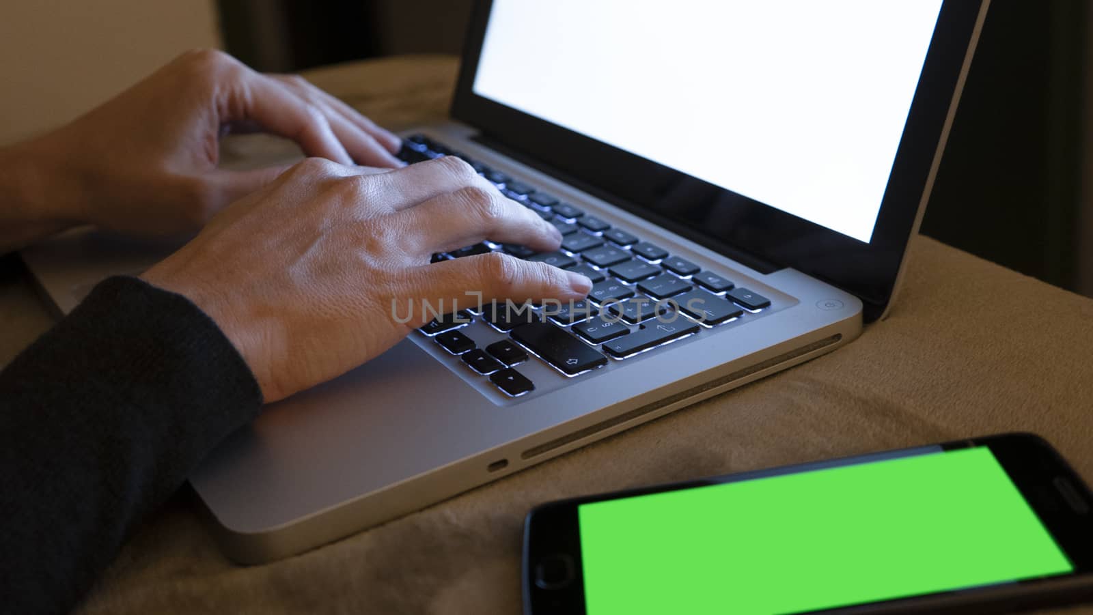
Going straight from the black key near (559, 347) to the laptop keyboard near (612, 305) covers 1.4 inches.
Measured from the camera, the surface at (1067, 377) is 16.5 inches away.
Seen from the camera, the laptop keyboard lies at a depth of 17.9 inches.
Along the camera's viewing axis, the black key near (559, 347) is 16.9 inches out.
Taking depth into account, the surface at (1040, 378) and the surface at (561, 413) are 6.1 inches apart.
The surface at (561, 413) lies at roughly 15.7 inches from the camera.
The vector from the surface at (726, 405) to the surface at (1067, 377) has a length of 4.3 inches.
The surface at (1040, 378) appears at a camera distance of 16.6 inches.
